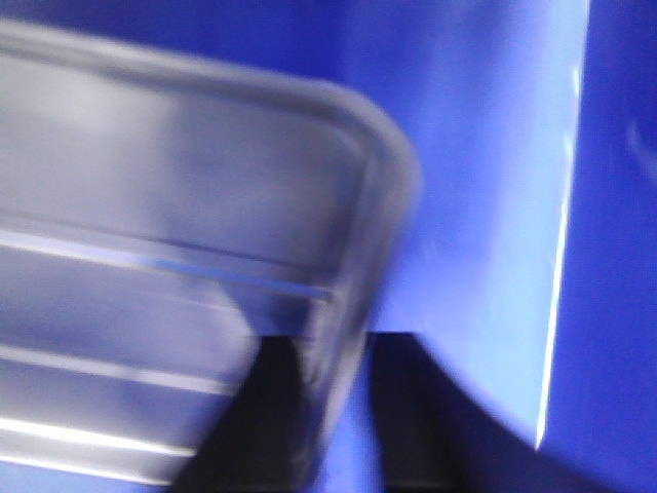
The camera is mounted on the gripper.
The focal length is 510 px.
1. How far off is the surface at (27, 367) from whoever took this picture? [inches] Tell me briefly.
About 5.1 inches.
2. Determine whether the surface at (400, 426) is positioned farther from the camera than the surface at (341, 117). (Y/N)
N
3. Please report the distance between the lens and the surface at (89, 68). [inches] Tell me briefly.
Close to 4.4 inches.
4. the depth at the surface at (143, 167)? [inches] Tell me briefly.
It's roughly 4.6 inches from the lens.
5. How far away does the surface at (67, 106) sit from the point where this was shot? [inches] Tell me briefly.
Looks like 4.5 inches.
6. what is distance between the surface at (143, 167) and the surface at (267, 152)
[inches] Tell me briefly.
Just about 1.1 inches.
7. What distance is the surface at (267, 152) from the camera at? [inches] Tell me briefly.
Roughly 4.5 inches.
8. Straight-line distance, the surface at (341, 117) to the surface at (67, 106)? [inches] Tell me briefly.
Looks like 2.4 inches.
